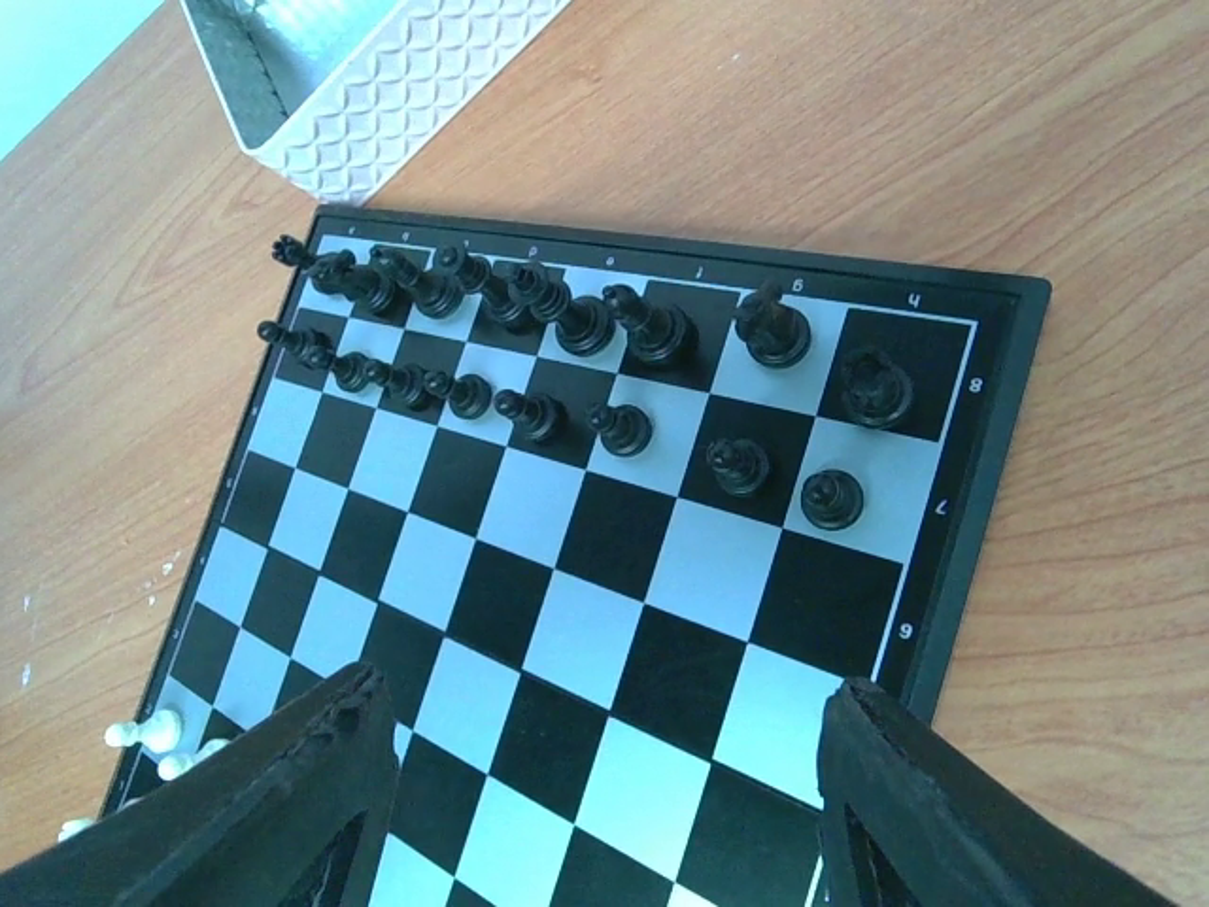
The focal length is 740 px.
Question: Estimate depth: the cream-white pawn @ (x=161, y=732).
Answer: About 28.3cm.

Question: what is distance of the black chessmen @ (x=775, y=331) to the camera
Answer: About 19.2cm.

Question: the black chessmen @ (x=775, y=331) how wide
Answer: About 1.6cm.

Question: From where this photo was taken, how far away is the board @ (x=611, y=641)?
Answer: About 21.2cm.

